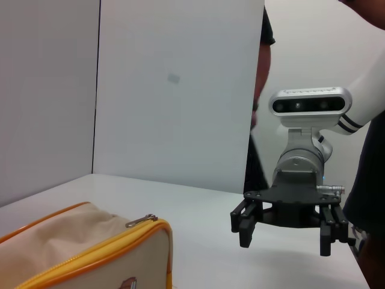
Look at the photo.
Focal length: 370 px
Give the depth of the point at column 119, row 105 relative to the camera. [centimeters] roughly 99.9 cm
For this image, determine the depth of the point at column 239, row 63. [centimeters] roughly 92.6 cm
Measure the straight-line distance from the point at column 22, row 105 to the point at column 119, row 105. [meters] roughly 0.311 m
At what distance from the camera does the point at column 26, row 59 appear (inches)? roughly 28.1 in
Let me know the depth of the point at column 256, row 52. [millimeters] roughly 916 mm
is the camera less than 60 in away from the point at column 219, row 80 yes
